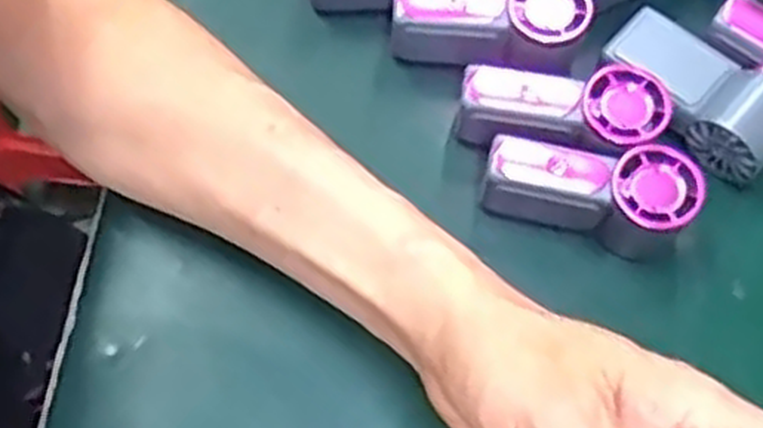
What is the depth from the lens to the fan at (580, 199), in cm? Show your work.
Opposite edges: (480, 190), (705, 202)
Physical size parallel to the image plane ~ 10.4 cm
Apparent size = sqrt((705 - 480)**2 + (202 - 190)**2) = 225 px
Focal length ~ 980 px
Depth = focal length * physical size / apparent size = 980 * 10.4 / 225 = 45.3 cm
